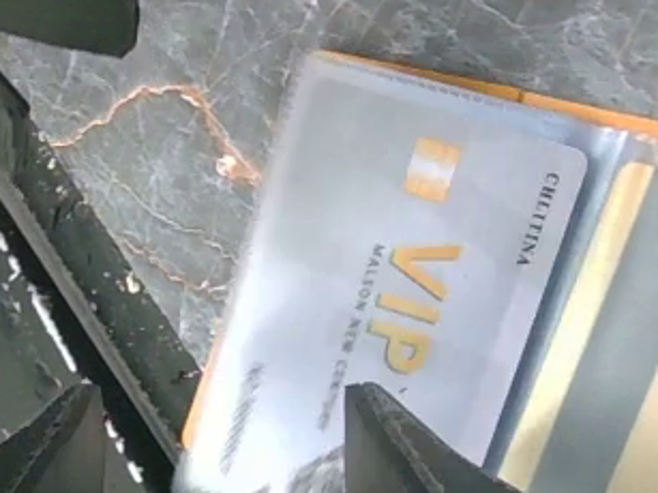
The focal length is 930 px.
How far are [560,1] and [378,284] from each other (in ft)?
0.22

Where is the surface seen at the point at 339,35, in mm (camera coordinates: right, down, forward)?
(2, -50, 224)

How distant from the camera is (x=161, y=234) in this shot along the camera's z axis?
0.25 m

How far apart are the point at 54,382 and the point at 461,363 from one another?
14.2 cm

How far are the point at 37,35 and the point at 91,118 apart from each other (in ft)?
0.31

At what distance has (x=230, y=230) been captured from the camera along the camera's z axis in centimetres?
23.8

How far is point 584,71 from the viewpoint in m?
0.19

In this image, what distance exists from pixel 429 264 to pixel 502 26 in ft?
0.17

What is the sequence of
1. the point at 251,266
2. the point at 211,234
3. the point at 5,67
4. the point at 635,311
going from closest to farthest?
the point at 635,311 < the point at 251,266 < the point at 211,234 < the point at 5,67

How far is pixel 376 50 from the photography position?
21.8 centimetres

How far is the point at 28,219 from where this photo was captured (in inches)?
11.63

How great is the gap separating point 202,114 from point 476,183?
0.09 m

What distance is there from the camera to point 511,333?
178 millimetres

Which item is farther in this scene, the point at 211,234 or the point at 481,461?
the point at 211,234

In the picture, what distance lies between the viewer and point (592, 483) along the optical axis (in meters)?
0.17

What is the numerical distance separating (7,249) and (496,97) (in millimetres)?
173

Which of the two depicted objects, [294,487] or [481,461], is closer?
[481,461]

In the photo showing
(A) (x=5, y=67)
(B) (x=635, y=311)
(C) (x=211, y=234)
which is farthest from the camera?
(A) (x=5, y=67)

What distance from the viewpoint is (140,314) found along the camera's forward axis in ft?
0.85

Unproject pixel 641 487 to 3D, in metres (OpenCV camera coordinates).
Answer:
(0.053, 0.041, 0.162)

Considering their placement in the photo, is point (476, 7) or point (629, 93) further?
point (476, 7)

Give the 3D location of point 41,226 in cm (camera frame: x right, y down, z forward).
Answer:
(-9.3, -0.7, 29.1)

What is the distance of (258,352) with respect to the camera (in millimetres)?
207
